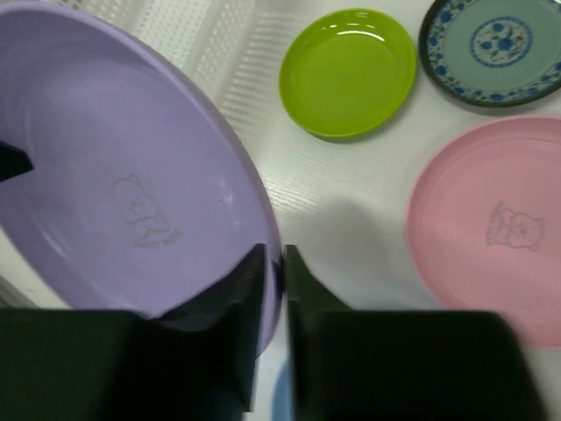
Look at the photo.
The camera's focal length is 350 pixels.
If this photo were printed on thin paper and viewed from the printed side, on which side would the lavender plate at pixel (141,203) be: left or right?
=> Left.
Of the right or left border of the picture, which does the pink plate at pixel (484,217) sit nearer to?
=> Right.
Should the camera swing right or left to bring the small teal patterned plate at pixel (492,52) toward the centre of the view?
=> Right.
